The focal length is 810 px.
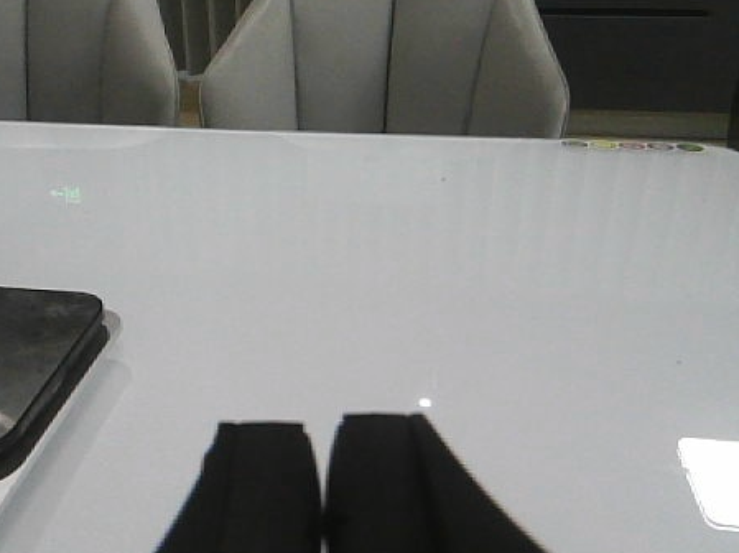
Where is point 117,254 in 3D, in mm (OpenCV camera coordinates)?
(-189, -17, 595)

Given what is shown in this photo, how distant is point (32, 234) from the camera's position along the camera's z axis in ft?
2.045

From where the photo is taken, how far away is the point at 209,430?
415mm

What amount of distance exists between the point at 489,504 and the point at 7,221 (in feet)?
2.091

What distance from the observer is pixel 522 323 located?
52.8 centimetres

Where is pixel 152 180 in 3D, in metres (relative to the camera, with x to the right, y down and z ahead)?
(-0.202, -0.090, 0.738)

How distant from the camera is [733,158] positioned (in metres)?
0.822

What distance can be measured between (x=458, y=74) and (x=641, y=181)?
0.419 m

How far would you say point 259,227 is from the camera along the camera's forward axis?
0.646 metres

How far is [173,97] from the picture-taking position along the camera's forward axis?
3.493 ft

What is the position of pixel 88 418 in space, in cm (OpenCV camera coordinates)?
(-14.7, 7.5, 41.8)

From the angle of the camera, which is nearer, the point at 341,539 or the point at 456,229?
the point at 341,539

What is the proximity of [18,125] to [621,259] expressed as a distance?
64.7 centimetres

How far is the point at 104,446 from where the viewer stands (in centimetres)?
39.8

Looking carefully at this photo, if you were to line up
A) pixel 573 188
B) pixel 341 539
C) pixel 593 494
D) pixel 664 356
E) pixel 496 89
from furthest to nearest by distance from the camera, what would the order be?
1. pixel 496 89
2. pixel 573 188
3. pixel 664 356
4. pixel 593 494
5. pixel 341 539

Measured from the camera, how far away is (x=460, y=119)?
3.683ft

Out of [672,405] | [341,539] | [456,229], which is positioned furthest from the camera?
[456,229]

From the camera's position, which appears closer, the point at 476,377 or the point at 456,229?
the point at 476,377

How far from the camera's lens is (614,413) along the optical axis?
0.447m

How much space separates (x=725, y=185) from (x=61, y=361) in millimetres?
606

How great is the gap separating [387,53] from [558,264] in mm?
638

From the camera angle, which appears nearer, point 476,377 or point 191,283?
point 476,377

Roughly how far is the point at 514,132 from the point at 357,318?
60.5 cm
